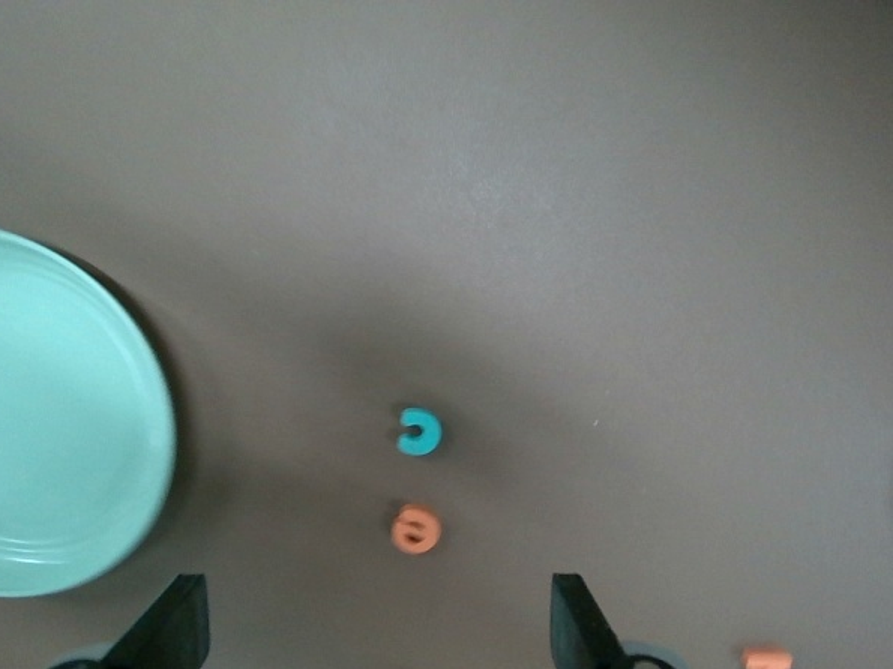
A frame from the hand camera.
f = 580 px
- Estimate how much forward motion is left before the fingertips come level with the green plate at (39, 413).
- 157 mm
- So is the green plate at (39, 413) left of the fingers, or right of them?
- Left
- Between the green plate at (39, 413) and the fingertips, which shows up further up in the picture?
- The green plate at (39, 413)
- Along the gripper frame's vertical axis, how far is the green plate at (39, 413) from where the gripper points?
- Up: 23 mm
